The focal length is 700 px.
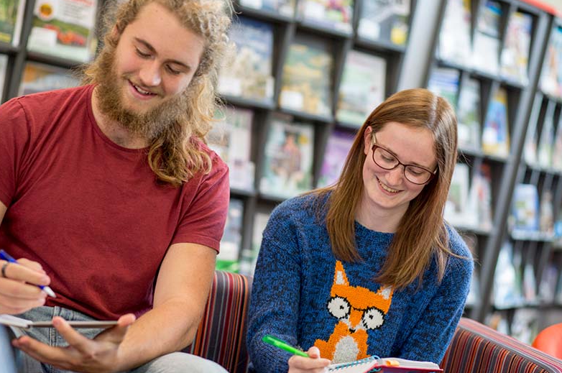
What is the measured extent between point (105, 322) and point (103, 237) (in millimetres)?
394

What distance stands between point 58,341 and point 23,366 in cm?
13

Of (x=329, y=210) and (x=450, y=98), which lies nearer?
(x=329, y=210)

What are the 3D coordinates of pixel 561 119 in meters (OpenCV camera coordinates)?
(2.03, -0.48, 5.03)

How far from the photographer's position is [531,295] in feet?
16.4

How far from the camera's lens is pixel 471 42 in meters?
4.21

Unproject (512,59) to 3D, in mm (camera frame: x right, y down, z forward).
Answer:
(1473, -811, 4438)

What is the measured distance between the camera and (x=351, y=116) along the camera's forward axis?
385cm

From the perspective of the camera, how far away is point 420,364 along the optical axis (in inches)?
64.6

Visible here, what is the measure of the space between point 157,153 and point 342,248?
0.56 metres

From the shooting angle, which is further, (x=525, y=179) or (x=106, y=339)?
(x=525, y=179)

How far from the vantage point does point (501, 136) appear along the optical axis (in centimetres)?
452

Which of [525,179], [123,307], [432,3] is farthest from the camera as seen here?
[525,179]

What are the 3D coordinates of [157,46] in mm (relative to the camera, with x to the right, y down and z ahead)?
(-289, -329, 1639)

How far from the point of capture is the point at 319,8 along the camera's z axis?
362 cm

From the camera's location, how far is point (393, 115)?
1892 mm

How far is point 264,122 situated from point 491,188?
182 centimetres

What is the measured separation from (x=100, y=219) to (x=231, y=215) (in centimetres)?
192

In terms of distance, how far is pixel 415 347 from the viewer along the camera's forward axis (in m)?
1.91

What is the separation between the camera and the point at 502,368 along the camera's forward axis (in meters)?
2.02

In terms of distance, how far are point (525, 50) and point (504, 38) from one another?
10.5 inches

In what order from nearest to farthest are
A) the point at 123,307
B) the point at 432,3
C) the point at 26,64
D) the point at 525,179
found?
1. the point at 123,307
2. the point at 26,64
3. the point at 432,3
4. the point at 525,179

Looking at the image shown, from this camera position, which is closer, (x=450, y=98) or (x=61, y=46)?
(x=61, y=46)
